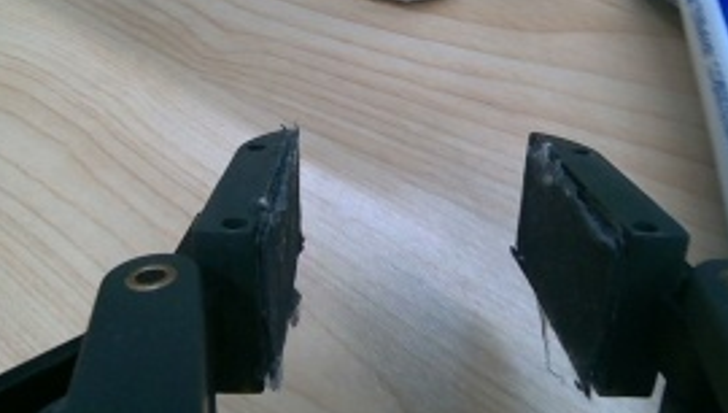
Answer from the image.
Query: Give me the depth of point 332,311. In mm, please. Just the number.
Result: 129
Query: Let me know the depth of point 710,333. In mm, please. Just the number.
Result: 63
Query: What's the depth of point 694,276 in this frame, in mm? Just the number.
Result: 70
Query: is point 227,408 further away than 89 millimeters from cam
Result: yes
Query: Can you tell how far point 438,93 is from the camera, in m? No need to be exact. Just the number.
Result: 0.16
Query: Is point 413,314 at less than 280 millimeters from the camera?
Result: yes
